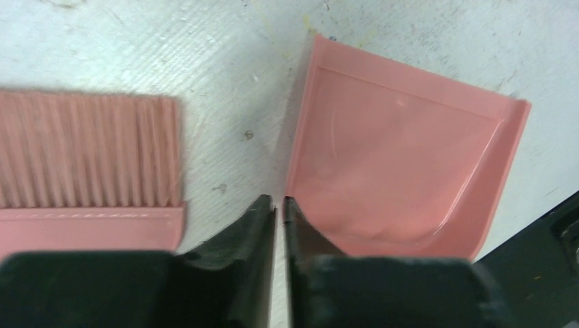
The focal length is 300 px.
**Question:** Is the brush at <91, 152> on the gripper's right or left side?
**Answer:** Confirmed: left.

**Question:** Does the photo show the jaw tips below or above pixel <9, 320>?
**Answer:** The jaw tips appear above pixel <9, 320> in the photo.

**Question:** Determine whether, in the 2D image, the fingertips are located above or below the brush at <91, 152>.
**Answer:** The fingertips appear below the brush at <91, 152> in the 2D image.

